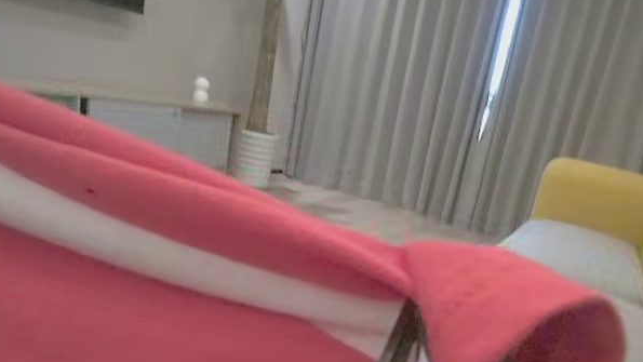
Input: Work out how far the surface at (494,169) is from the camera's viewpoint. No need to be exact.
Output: 358 centimeters.
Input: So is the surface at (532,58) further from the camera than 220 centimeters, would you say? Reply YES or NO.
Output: YES.
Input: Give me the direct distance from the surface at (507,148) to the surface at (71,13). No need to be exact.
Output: 250 centimeters.
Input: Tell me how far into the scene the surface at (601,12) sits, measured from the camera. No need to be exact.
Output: 323 centimeters.
